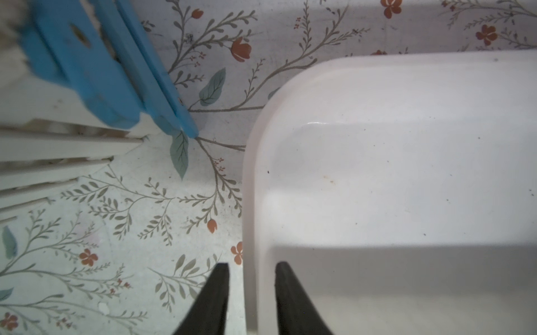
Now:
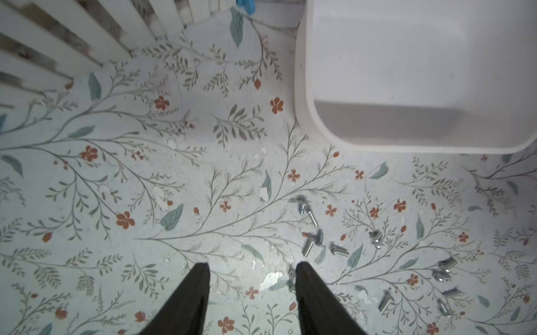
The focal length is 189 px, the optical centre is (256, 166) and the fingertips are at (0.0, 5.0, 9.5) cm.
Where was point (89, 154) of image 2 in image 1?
[9, 322]
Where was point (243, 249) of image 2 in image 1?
out of view
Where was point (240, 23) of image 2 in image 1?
[183, 146]
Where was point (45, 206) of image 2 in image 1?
out of view
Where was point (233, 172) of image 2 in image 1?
out of view
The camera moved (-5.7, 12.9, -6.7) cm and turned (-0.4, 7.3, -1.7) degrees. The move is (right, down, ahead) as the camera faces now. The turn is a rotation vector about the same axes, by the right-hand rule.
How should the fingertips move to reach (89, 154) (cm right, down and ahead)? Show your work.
Match in image 1: (9, 322)
Lens distortion: small
Without the rotation = (9, 322) rotated by (0.4, -7.3, 1.7) degrees = (-74, 343)
Shift in y = 343 - 154 = 189 px
Pixels from centre = 343 - 166 = 177 px
Depth = (focal length · move down - pixels from centre · move ahead) / shift = (189 · 12.9 - 177 · (-6.7)) / 189 = (2438.1 - (-1185.9)) / 189 = 3624 / 189 = 19.2 cm
Right of the camera = (x - centre x) · depth / focal length = (89 - 256) · 19.2 / 189 = -17.0 cm
Down from the camera = (y - centre y) · depth / focal length = (154 - 166) · 19.2 / 189 = -1.2 cm
Offset = (right, down, depth) - fingertips = (-17.0, -1.2, 19.2) - (0.0, 5.0, 9.5) = (-17.0, -6.2, 9.7) cm
Between the fingers? no
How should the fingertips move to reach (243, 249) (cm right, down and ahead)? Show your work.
Match in image 1: out of view, so can't triangulate
Depth ≈ 22.0 cm
Right of the camera ≈ -1.5 cm
Down from the camera ≈ 9.1 cm
Offset = (right, down, depth) - fingertips = (-1.5, 9.1, 22.0) - (0.0, 5.0, 9.5) = (-1.5, 4.1, 12.5) cm
Between the fingers? no
